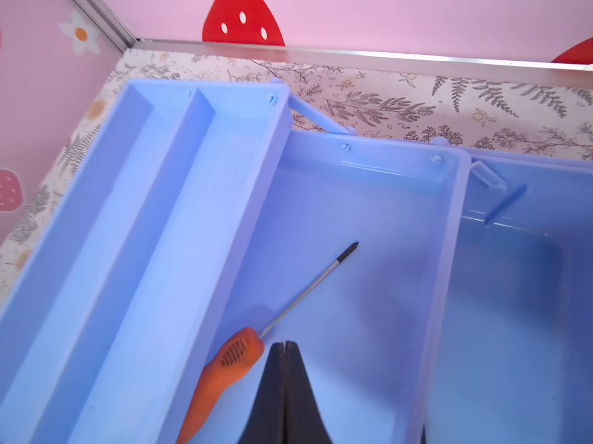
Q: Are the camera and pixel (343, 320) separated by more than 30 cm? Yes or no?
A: no
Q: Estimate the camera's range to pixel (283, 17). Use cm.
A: 30.6 cm
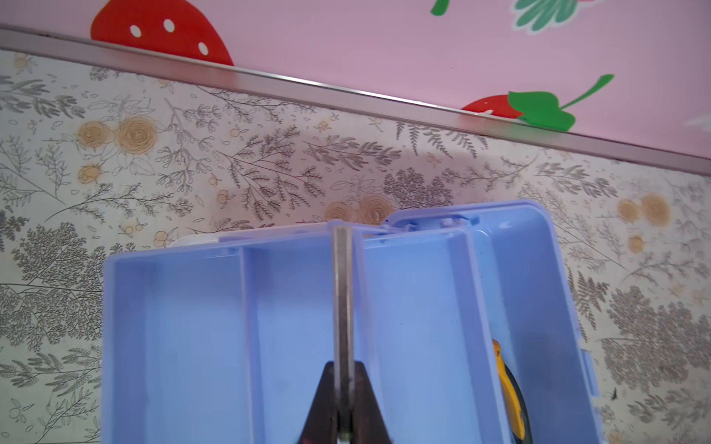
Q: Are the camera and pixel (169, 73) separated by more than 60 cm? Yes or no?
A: no
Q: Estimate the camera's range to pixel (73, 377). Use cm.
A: 22.0 cm
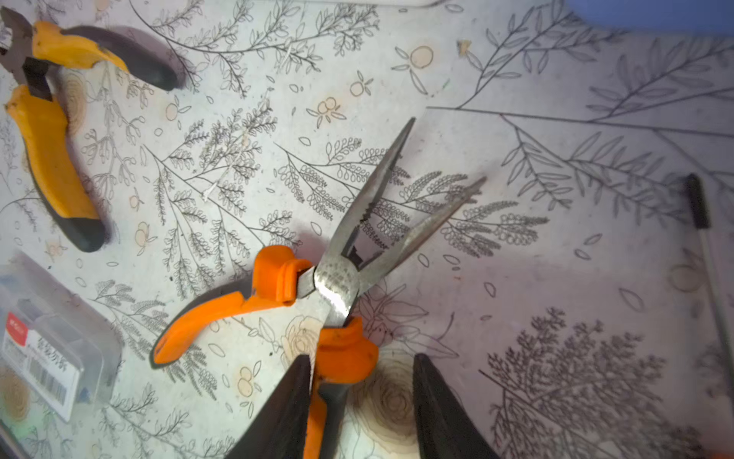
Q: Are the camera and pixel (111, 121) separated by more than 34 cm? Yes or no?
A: no
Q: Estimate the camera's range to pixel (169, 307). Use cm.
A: 14.2 cm
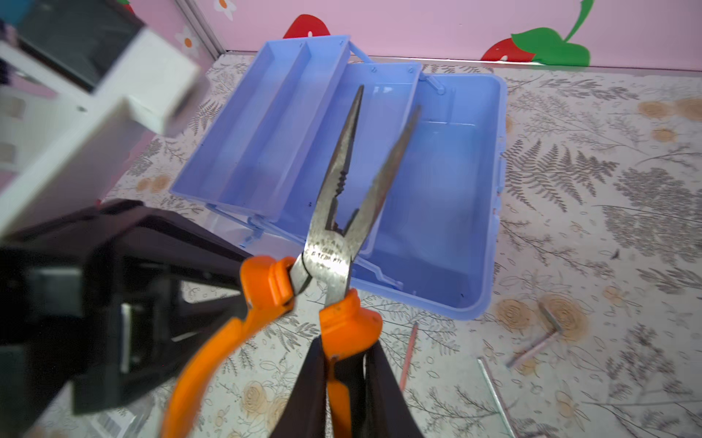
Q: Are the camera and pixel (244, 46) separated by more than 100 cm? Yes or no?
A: no
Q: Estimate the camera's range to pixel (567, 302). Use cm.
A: 24.0 cm
